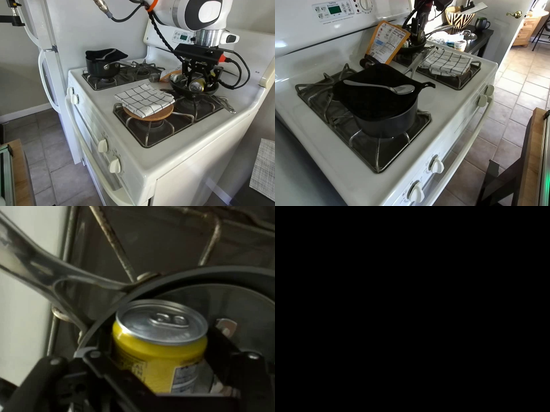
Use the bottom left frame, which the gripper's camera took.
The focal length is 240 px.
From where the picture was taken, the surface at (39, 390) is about 9.0 cm away.
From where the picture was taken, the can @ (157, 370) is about 13.1 cm away.
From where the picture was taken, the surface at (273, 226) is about 21.8 cm away.
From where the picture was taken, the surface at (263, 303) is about 18.7 cm away.
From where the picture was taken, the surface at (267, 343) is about 19.7 cm away.
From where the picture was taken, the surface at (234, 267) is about 14.7 cm away.
